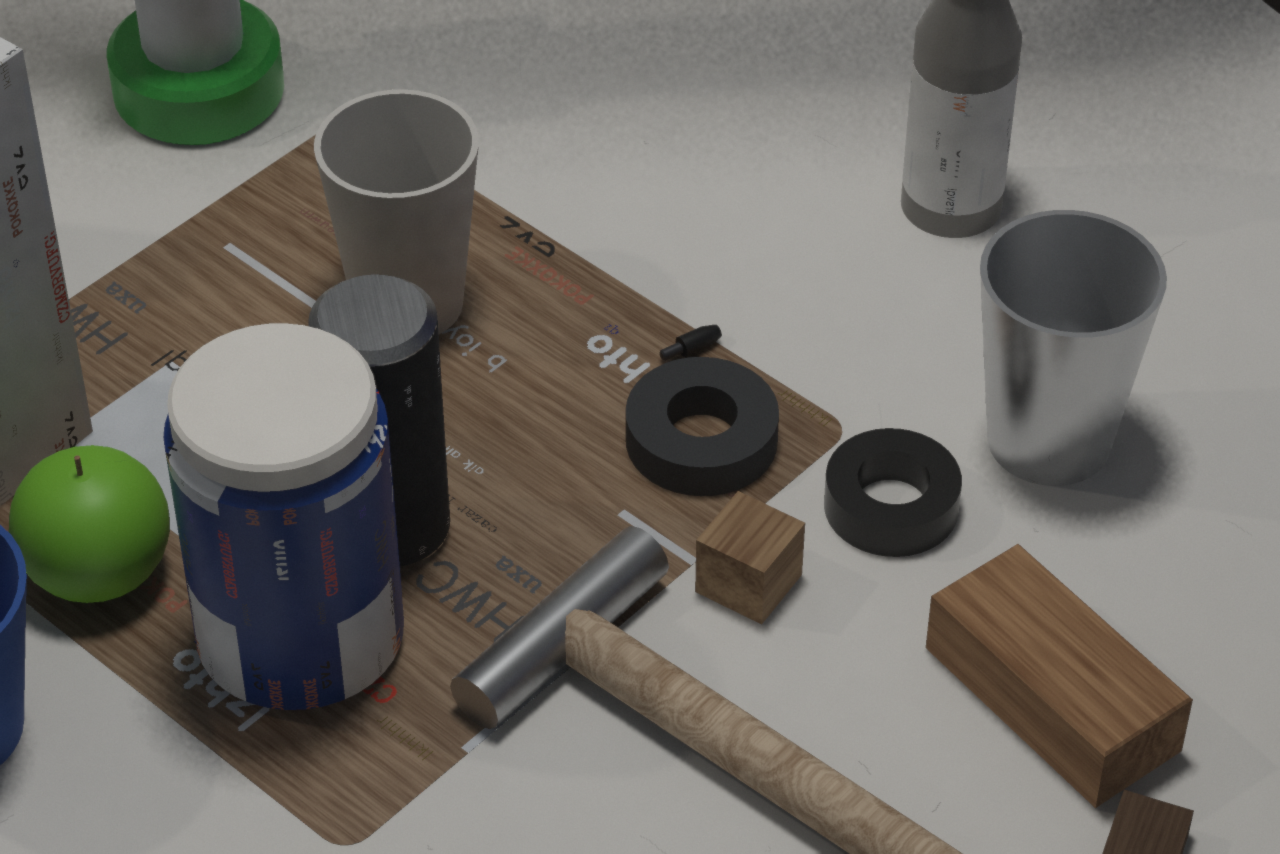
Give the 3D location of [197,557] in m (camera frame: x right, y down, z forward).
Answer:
(-0.178, 0.052, 1.225)

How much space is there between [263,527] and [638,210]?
369 mm

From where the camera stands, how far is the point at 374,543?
1230mm

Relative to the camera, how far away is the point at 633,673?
4.148 feet

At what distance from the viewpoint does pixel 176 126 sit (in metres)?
1.516

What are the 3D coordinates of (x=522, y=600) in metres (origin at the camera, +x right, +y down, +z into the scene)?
(-0.051, 0.075, 1.323)

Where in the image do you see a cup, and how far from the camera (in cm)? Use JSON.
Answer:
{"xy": [402, 161], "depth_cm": 142.5}

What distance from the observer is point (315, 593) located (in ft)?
4.014

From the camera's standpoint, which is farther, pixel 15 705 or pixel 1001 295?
pixel 1001 295

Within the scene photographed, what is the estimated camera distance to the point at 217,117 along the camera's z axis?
151.5 centimetres

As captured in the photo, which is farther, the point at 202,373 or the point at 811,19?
the point at 811,19

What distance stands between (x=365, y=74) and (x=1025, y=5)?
0.349 meters

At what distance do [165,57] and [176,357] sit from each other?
0.173 m

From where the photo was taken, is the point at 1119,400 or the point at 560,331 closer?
the point at 1119,400

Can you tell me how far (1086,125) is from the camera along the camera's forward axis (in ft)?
5.058

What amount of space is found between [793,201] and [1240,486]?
27.2 cm

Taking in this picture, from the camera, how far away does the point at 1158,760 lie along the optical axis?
4.122 ft

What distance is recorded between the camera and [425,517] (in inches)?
51.79
